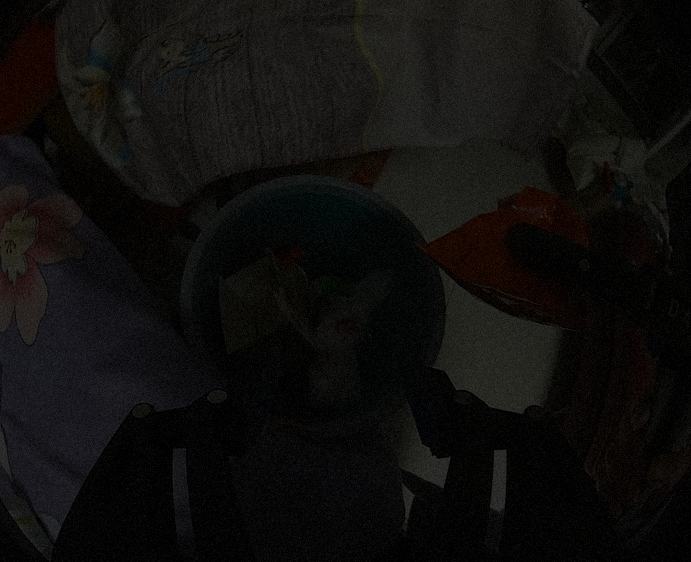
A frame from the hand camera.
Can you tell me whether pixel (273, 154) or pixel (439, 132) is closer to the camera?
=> Pixel (273, 154) is in front.
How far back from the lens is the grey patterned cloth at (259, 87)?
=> It's about 217 millimeters away.
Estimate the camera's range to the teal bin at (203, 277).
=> 207 millimeters.
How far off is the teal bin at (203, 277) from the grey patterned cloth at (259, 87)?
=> Somewhere around 205 millimeters.
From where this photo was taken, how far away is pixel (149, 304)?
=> Close to 155 millimeters.
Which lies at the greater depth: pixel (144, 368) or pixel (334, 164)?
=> That's pixel (334, 164).
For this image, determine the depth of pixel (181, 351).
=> Roughly 139 millimeters.
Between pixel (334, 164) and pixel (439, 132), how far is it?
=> 355 millimeters or so.
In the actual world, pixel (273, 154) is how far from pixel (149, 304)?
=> Straight line: 181 millimeters.
